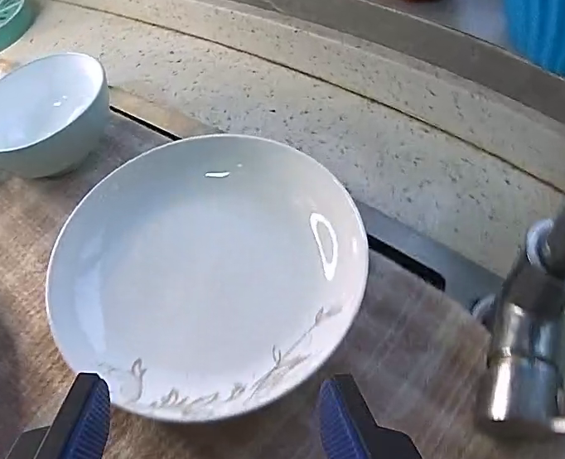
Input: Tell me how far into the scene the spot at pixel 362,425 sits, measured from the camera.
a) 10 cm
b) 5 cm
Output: a) 10 cm
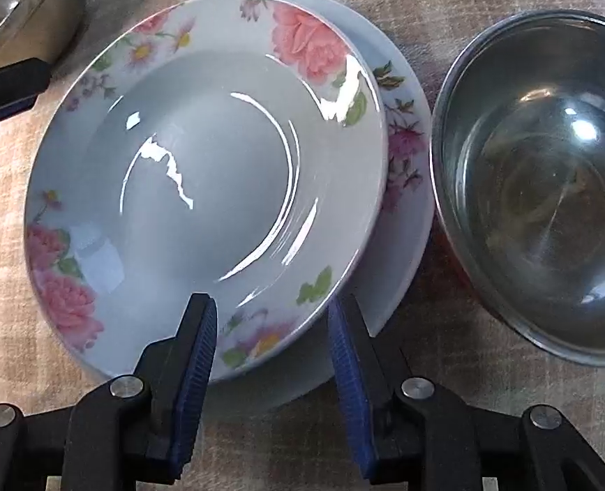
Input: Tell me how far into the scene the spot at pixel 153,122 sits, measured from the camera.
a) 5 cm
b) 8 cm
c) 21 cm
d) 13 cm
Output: c) 21 cm
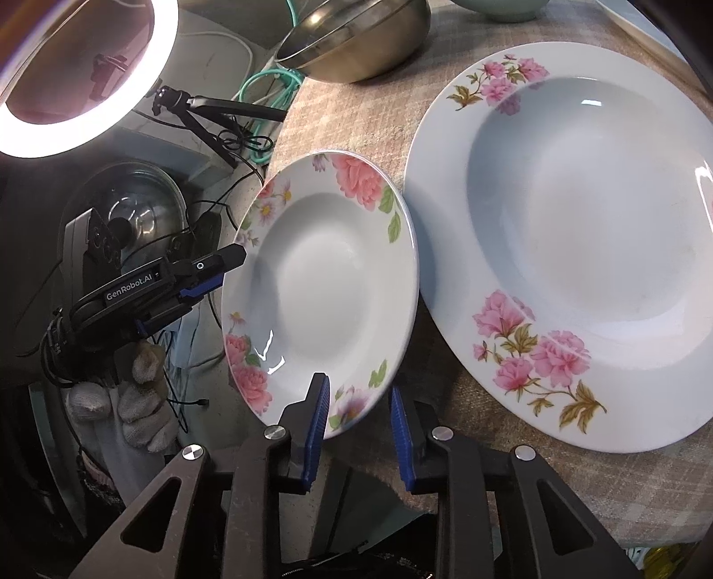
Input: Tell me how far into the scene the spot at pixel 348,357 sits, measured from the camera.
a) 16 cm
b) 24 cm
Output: a) 16 cm
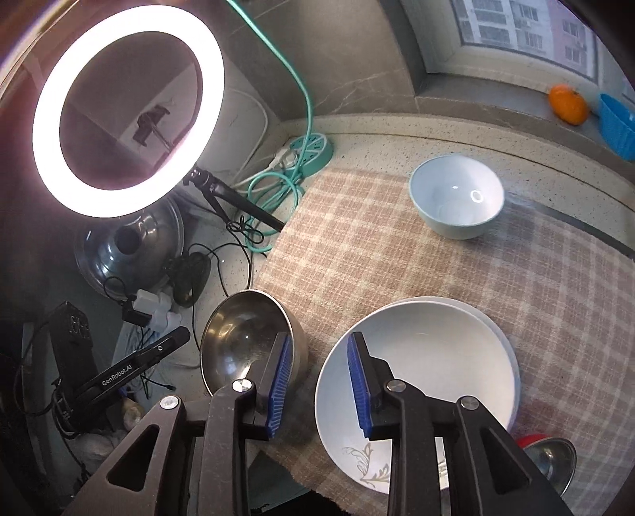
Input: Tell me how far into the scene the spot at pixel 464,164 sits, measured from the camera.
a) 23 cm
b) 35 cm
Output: a) 23 cm
